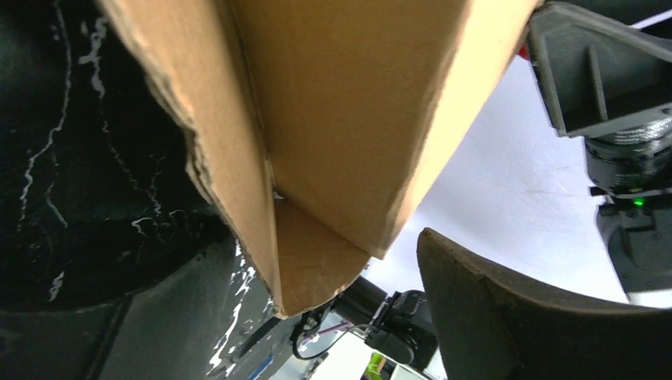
Question: I need to know whether the plain brown cardboard box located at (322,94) is less than 4 centimeters from the hand's fingertips.
Answer: no

